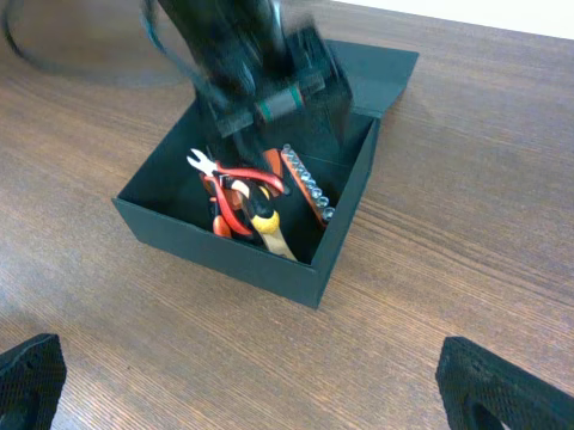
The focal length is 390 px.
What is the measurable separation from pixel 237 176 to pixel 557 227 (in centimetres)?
31.8

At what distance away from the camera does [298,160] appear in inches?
17.72

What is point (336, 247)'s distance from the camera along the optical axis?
0.379 meters

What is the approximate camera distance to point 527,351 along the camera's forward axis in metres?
0.337

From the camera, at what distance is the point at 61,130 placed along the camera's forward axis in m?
0.531

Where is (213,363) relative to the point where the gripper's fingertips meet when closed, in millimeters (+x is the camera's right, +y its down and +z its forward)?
(-56, 97, 244)

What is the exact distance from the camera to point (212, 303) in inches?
14.58

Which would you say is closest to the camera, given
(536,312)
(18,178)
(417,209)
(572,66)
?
(536,312)

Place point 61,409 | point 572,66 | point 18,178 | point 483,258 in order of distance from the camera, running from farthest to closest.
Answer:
point 572,66
point 18,178
point 483,258
point 61,409

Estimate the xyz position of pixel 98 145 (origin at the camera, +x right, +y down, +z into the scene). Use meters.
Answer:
(-0.258, -0.096, 0.508)

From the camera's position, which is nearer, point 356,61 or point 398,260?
point 398,260

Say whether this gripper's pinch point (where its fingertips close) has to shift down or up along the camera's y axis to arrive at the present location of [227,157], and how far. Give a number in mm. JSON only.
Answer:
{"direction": "up", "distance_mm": 81}

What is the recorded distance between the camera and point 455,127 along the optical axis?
0.491 meters

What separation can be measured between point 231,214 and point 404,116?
265 mm

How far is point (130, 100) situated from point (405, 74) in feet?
1.307

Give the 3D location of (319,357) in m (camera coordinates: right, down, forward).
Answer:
(0.027, 0.123, 0.339)

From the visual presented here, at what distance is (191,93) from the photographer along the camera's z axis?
56.0 cm

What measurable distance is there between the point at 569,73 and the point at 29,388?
663mm

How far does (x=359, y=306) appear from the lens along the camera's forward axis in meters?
0.364

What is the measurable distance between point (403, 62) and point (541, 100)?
0.583ft

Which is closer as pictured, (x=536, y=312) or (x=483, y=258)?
(x=536, y=312)

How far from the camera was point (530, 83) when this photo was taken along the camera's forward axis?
0.531m

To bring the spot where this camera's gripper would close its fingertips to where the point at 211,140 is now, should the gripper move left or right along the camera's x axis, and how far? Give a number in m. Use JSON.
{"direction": "left", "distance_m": 0.049}

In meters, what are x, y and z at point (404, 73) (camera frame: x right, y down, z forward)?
(0.162, -0.198, 0.556)

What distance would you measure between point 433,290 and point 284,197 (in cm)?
17.7

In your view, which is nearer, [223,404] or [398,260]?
[223,404]

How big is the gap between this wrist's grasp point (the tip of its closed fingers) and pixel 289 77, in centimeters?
21.2
